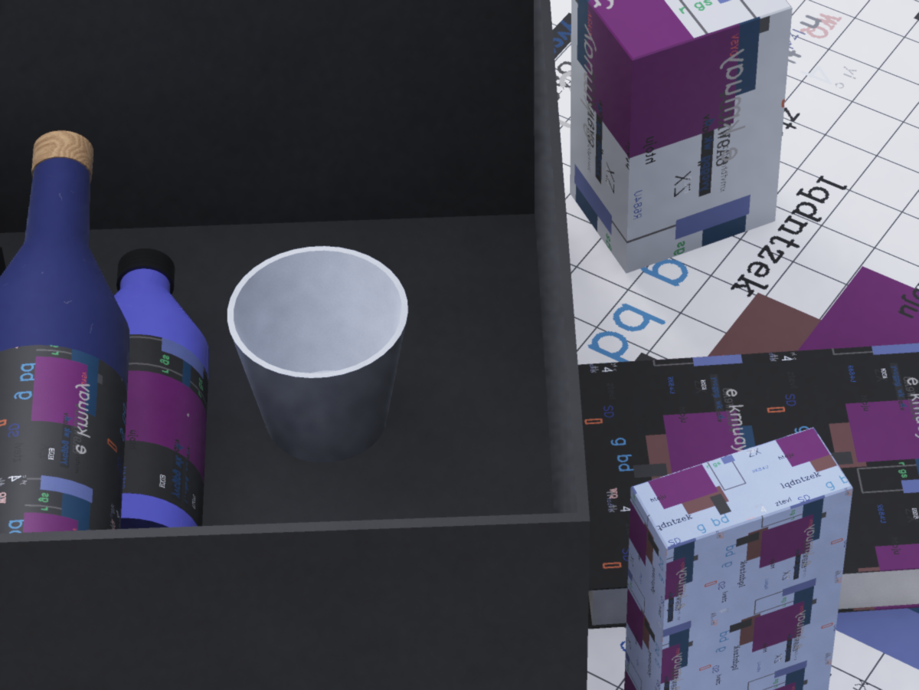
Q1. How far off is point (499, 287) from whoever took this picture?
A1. ~1.55 meters.

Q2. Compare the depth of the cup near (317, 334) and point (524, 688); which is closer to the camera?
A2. Point (524, 688).

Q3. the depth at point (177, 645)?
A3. ~1.22 meters.

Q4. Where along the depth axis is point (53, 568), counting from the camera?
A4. ~1.18 meters.

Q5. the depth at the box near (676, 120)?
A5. ~1.50 meters.

